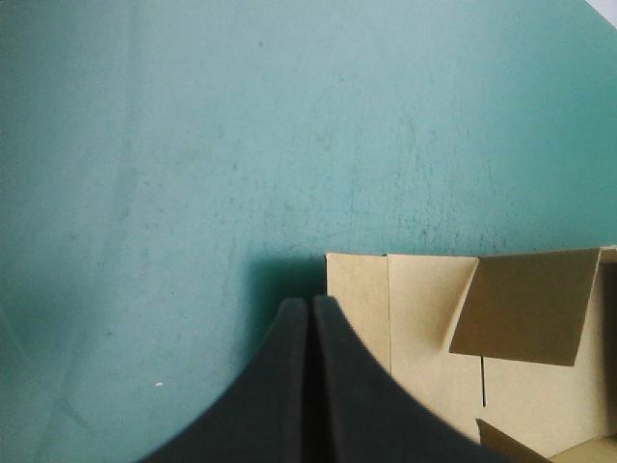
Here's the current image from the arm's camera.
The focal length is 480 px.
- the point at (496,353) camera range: 11.5 in
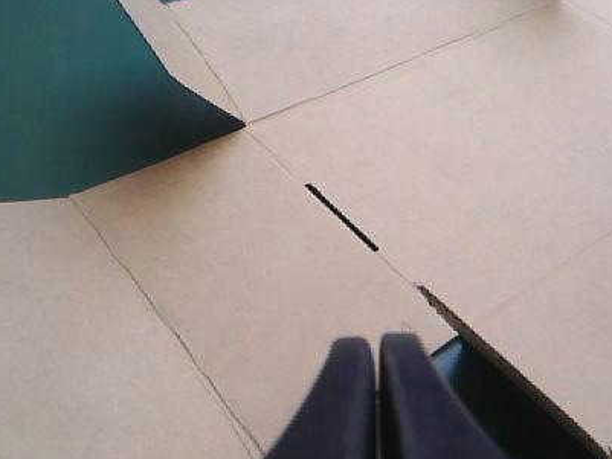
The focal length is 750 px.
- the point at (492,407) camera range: 12.2 in
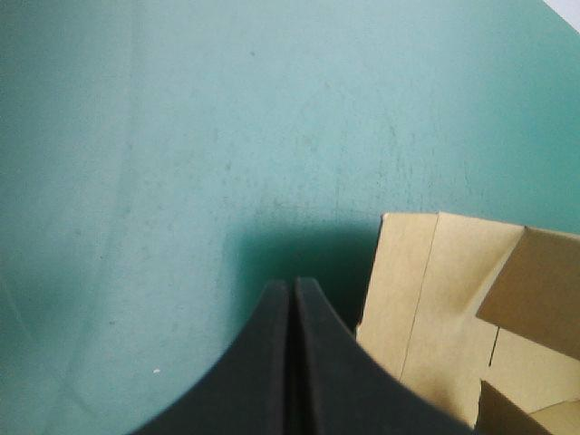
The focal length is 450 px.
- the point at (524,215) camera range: 19.3 in
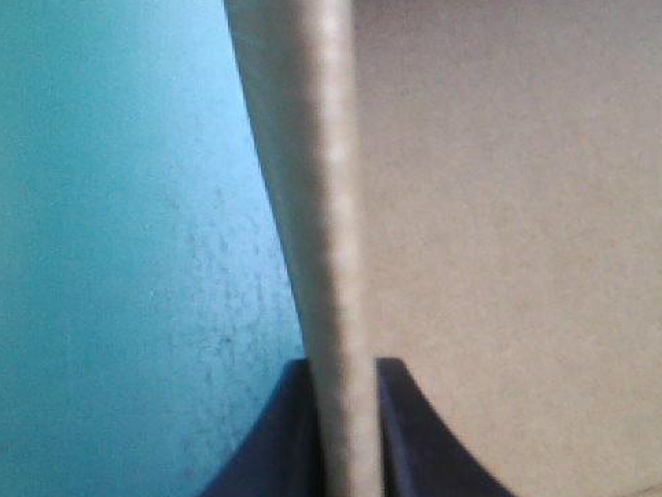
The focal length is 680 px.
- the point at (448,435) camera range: 3.5 in
